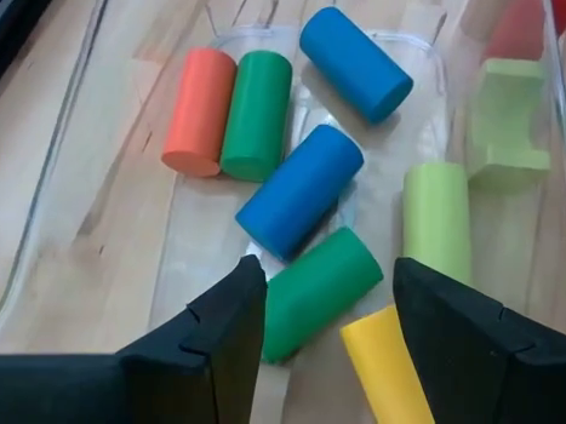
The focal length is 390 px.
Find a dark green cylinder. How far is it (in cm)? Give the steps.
Location: (319, 290)
Edges: (286, 268), (330, 324)
Span in pixels = sqrt((330 - 286)^2 + (324 - 268)^2) = 71 px
True span ≈ 3.1 cm
Depth = focal length * true span / span in pixels = 390 * 3.1 / 71 = 17.0 cm
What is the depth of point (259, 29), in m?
0.248
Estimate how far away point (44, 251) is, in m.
0.210
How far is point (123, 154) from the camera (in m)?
0.225
